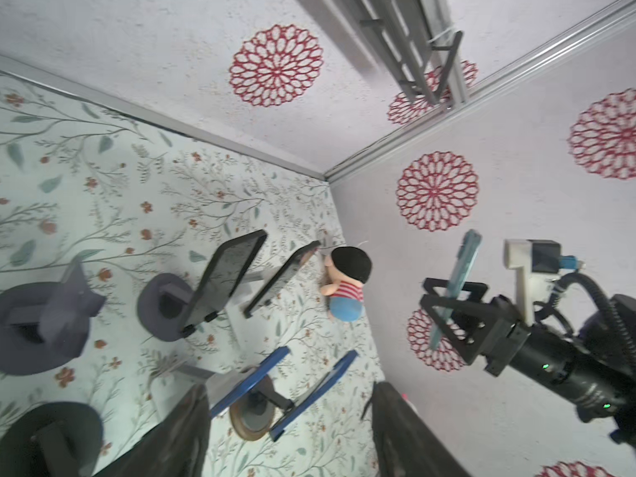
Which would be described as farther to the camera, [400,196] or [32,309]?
[400,196]

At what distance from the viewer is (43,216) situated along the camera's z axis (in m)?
0.284

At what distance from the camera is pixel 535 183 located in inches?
27.25

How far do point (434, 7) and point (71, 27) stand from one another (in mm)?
495

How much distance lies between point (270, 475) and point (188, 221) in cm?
38.8

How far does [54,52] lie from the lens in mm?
334

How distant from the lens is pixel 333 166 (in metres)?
0.941

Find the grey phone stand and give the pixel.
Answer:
(38, 328)

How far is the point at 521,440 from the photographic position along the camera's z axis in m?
0.712

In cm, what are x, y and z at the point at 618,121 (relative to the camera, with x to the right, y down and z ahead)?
(60.1, -21.9, 62.2)

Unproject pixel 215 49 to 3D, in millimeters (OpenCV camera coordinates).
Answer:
(-158, -269, 414)

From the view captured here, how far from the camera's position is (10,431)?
22.0 cm

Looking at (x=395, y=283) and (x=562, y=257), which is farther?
(x=395, y=283)

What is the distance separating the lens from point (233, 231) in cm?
51.1

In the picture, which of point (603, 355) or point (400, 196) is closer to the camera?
point (603, 355)

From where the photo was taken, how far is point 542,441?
69.2 centimetres

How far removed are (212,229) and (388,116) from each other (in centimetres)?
53.7

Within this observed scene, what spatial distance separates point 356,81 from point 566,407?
80.3 centimetres
